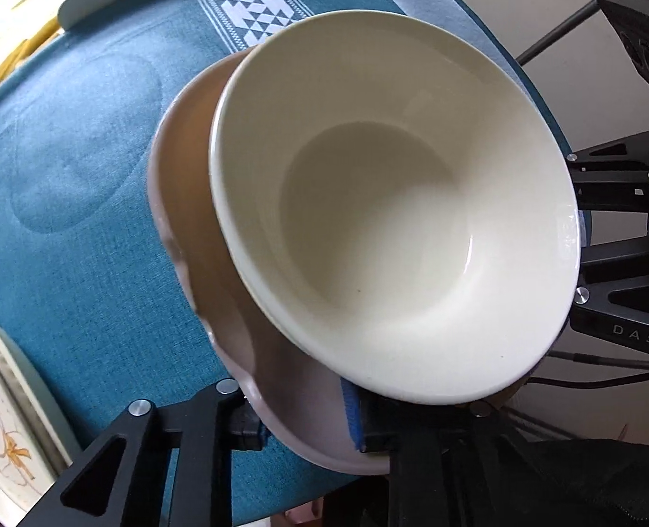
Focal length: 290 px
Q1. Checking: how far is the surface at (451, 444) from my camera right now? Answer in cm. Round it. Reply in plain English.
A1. The surface at (451, 444) is at a depth of 6 cm.

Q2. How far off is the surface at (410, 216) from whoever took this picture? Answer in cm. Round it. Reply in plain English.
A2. The camera is separated from the surface at (410, 216) by 12 cm.

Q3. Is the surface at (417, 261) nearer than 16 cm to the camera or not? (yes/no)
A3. yes

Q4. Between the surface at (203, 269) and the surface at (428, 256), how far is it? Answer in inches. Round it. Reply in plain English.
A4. From the surface at (428, 256) to the surface at (203, 269) it is 3 in.

